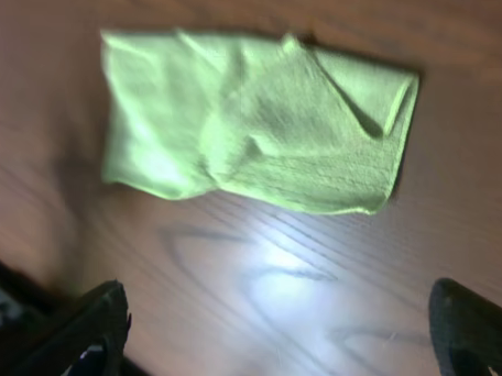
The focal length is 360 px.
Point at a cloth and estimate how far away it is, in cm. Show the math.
Location: (265, 119)
Opposite edges: (247, 194), (262, 39)
Size in pixels = sqrt((262 - 247)^2 + (194 - 39)^2) = 156 px
Real size ≈ 13.3 cm
Distance = focal length * real size / size in pixels = 360 * 13.3 / 156 = 30.7 cm
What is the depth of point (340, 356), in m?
0.294
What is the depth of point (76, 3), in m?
0.395
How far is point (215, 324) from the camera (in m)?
0.349
